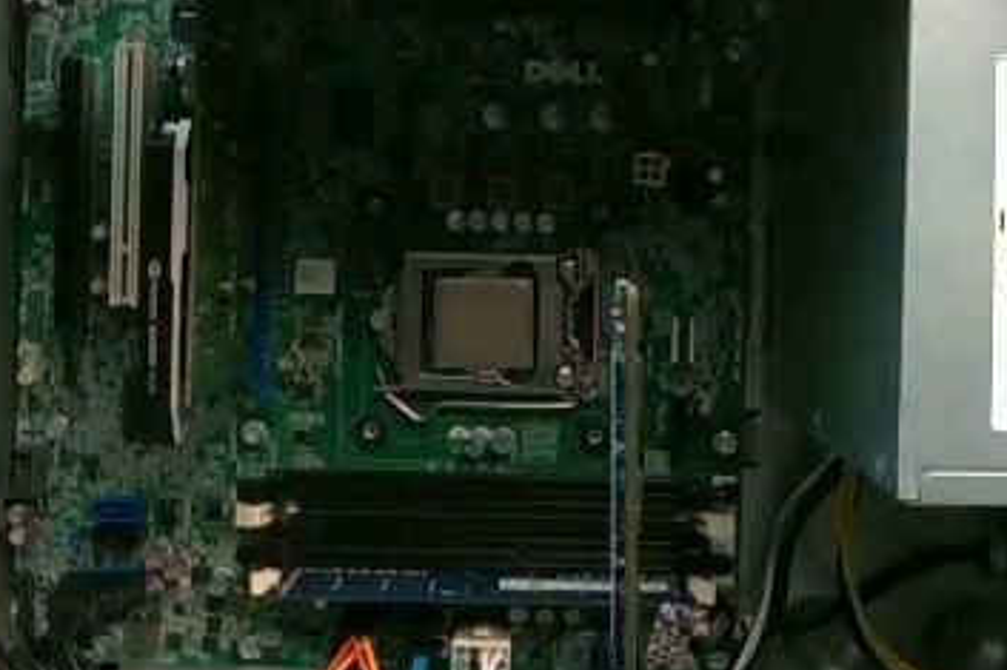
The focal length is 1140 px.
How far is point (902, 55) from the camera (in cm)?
24.2
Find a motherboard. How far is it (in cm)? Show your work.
Position in the image: (343, 198)
Edges: (20, 292), (750, 320)
Size in pixels = √((750 - 20)² + (320 - 292)²) = 731 px
True size ≈ 24.3 cm
Depth = focal length · true size / size in pixels = 1140 · 24.3 / 731 = 37.9 cm
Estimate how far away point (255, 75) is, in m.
0.36
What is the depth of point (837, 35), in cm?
30.0
